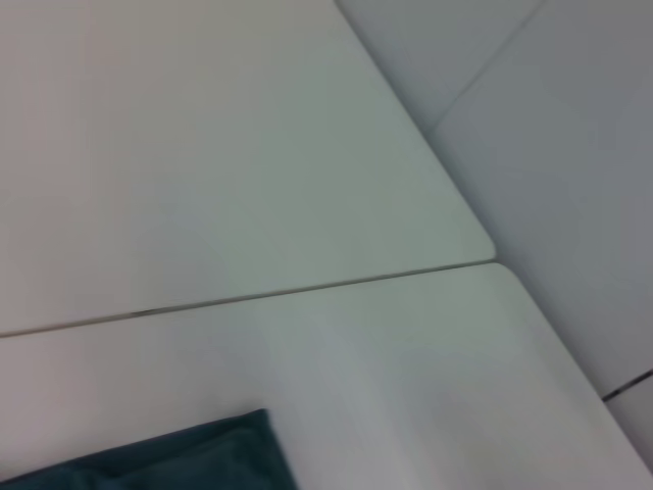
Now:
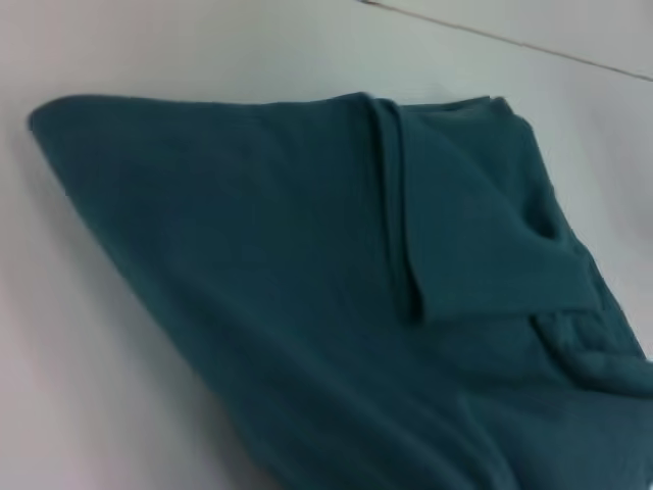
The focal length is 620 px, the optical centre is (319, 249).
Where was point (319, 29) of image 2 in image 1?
[85, 364]
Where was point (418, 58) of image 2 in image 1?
[194, 350]
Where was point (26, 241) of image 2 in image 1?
out of view
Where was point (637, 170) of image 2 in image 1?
[437, 372]
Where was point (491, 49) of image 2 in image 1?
[275, 308]
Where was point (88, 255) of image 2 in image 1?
out of view
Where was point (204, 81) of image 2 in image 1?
out of view
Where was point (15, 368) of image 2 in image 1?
out of view
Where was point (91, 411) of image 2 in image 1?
out of view
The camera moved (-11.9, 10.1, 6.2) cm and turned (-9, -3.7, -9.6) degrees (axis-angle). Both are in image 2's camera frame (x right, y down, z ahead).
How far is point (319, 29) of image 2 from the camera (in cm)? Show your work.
In image 1: (85, 364)
Lens distortion: small
Without the rotation = (85, 364) rotated by (9, 3.7, 9.6) degrees = (125, 229)
Parallax in y = 229 - 29 = 200 px
Pixels from centre = 229 - 249 = -20 px
Depth = (focal length × move down - pixels from centre × move ahead) / parallax = (620 × 10.1 - (-20) × 6.2) / 200 = (6262 - (-124)) / 200 = 6386 / 200 = 31.9 cm
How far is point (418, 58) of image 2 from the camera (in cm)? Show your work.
In image 1: (194, 350)
Lens distortion: small
Without the rotation = (194, 350) rotated by (9, 3.7, 9.6) degrees = (230, 233)
Parallax in x = 230 - 418 = -188 px
Pixels from centre = 230 - 319 = -89 px
Depth = (focal length × move right - pixels from centre × move ahead) / parallax = (620 × (-11.9) - (-89) × 6.2) / (-188) = (-7378 - (-551.8)) / (-188) = -6826.2 / (-188) = 36.3 cm
